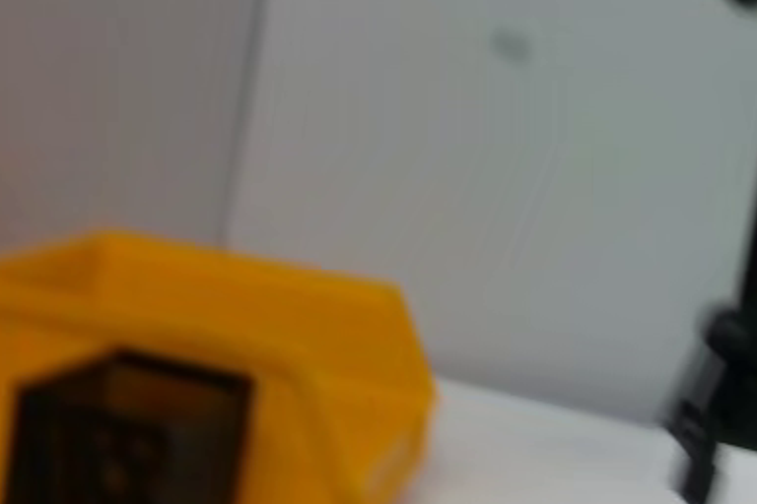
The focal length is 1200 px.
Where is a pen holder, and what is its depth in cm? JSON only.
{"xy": [117, 469], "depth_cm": 46.9}
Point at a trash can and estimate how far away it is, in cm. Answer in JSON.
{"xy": [280, 396], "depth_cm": 55.3}
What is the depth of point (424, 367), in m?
0.683
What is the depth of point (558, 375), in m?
0.933
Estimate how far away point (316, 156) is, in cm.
93.2
